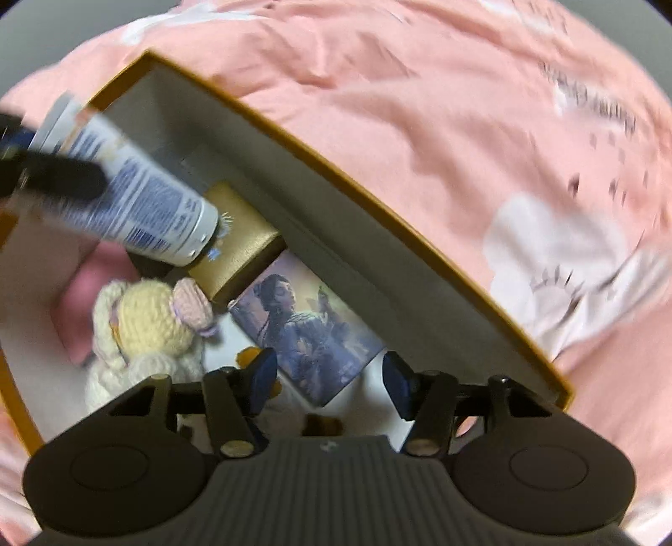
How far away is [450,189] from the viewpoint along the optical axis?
8.91 inches

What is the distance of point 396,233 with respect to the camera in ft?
0.42

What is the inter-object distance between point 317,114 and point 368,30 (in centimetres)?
12.1

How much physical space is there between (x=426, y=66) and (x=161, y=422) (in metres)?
0.32

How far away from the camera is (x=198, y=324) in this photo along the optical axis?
0.17 meters

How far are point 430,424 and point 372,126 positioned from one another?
0.784ft

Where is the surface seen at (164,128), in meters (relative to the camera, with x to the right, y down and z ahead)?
(-0.137, -0.125, 0.203)

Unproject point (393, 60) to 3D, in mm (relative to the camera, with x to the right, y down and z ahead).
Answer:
(56, -210, 236)

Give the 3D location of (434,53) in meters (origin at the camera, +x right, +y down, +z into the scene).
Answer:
(0.101, -0.231, 0.241)

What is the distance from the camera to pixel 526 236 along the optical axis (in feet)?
0.71

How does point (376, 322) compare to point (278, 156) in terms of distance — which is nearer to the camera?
point (278, 156)

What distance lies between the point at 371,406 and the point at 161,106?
27.2 cm

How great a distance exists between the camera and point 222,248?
195 mm

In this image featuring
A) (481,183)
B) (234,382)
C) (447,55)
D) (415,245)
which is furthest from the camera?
(447,55)

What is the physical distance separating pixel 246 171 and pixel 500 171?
0.20 meters

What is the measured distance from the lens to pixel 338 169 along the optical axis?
0.12 metres

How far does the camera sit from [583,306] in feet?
0.68

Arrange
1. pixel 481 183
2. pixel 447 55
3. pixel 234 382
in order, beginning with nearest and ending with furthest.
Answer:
pixel 234 382, pixel 481 183, pixel 447 55

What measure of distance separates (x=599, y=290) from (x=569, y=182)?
9.7 centimetres

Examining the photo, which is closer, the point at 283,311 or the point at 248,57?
the point at 283,311

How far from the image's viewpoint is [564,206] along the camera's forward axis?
19.7cm

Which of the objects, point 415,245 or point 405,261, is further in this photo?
point 405,261

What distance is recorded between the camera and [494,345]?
134mm
